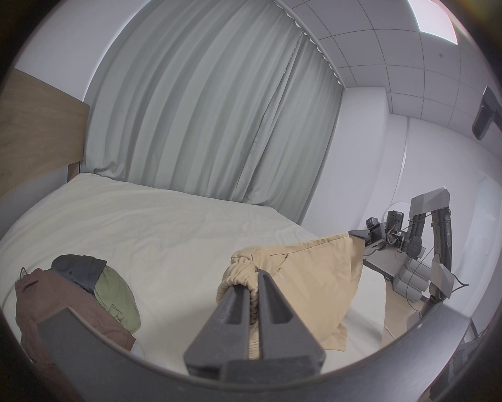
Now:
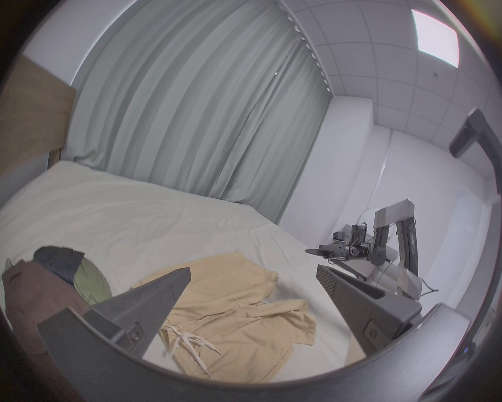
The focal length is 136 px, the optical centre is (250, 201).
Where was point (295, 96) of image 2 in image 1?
[308, 92]
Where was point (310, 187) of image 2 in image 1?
[331, 184]
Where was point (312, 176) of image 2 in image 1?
[333, 172]
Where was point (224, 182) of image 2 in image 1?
[244, 184]
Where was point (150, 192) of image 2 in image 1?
[172, 199]
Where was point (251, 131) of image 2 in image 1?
[267, 131]
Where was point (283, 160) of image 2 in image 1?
[302, 159]
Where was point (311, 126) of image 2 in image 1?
[327, 121]
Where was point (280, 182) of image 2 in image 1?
[301, 181]
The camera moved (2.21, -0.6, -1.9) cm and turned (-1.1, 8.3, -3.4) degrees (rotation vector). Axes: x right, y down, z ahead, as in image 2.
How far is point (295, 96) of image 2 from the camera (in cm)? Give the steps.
In image 1: (308, 92)
Lens distortion: too large to triangulate
Depth ~ 146.1 cm
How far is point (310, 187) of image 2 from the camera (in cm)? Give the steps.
In image 1: (331, 184)
Lens distortion: too large to triangulate
Depth ~ 214.6 cm
